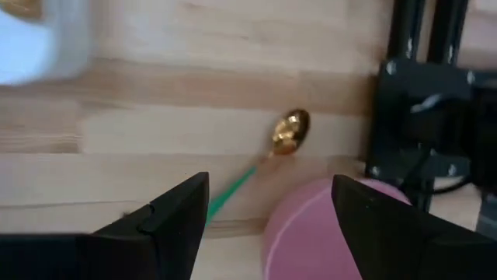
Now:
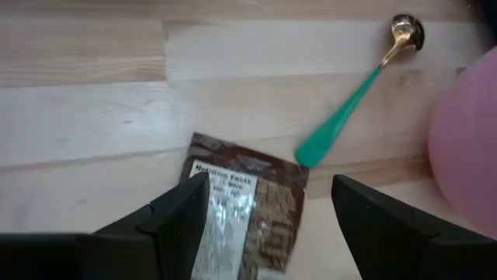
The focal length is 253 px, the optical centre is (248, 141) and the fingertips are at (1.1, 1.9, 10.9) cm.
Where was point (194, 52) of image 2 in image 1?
[106, 131]
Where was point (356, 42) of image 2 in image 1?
[249, 131]
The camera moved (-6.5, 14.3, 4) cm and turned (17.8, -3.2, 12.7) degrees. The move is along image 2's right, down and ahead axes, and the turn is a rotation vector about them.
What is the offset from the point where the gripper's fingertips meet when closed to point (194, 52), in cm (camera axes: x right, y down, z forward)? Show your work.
In image 1: (106, 131)
Lens distortion: small
With the camera's turn undone = (106, 131) rotated by (-17.8, 3.2, -12.7) degrees = (127, 241)
Shift in y = 241 - 52 = 189 px
Pixels from centre = 241 - 141 = 100 px
Depth = (focal length * move down - pixels from centre * move ahead) / shift = (253 * 14.3 - 100 * 4) / 189 = (3617.9 - 400) / 189 = 3217.9 / 189 = 17.0 cm
Right of the camera = (x - centre x) * depth / focal length = (194 - 248) * 17.0 / 253 = -3.6 cm
Down from the camera = (y - centre y) * depth / focal length = (52 - 141) * 17.0 / 253 = -6.0 cm
From the fingertips = (right, down, depth) - fingertips = (-3.6, -6.0, 17.0) - (1.1, 1.9, 10.9) = (-4.7, -7.9, 6.1) cm
Between the fingers? no
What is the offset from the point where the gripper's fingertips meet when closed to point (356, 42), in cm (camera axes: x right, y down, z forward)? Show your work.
In image 1: (249, 131)
Lens distortion: small
With the camera's turn undone = (249, 131) rotated by (-17.8, 3.2, -12.7) degrees = (270, 209)
Shift in y = 209 - 42 = 167 px
Pixels from centre = 209 - 141 = 68 px
Depth = (focal length * move down - pixels from centre * move ahead) / shift = (253 * 14.3 - 68 * 4) / 167 = (3617.9 - 272) / 167 = 3345.9 / 167 = 20.0 cm
Right of the camera = (x - centre x) * depth / focal length = (356 - 248) * 20.0 / 253 = 8.5 cm
Down from the camera = (y - centre y) * depth / focal length = (42 - 141) * 20.0 / 253 = -7.8 cm
From the fingertips = (right, down, depth) - fingertips = (8.5, -7.8, 20.0) - (1.1, 1.9, 10.9) = (7.4, -9.7, 9.1) cm
Between the fingers? no
